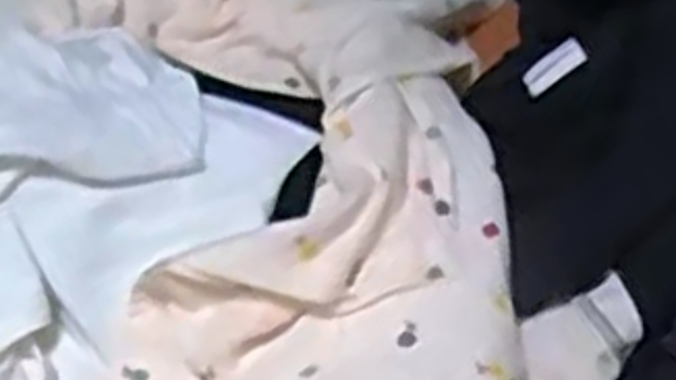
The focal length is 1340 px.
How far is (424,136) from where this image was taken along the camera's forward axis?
0.70 metres

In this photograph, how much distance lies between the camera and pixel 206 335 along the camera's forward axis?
26.11 inches

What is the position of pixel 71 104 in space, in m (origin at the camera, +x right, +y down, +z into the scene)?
(-0.137, -0.044, 0.701)

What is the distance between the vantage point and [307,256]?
64.7 centimetres

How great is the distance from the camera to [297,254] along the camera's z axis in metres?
0.65

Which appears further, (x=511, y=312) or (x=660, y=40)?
(x=660, y=40)

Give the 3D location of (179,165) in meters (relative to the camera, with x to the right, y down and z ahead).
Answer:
(-0.083, -0.013, 0.709)

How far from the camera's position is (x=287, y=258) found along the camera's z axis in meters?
0.65

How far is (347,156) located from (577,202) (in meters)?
0.12

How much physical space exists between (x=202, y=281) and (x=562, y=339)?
17.9cm

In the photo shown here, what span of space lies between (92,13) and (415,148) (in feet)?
0.81

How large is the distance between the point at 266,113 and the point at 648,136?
0.693 feet

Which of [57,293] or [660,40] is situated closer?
[57,293]

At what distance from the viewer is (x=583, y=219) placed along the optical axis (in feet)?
2.27

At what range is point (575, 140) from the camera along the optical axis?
72.5 centimetres

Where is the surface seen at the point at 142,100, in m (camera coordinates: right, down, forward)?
(-0.104, -0.048, 0.722)

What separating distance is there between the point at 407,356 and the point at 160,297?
0.13 meters

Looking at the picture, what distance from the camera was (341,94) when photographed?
0.73m

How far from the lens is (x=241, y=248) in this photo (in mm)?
652

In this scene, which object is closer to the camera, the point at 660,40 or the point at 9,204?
the point at 9,204

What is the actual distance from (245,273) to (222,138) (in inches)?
4.00
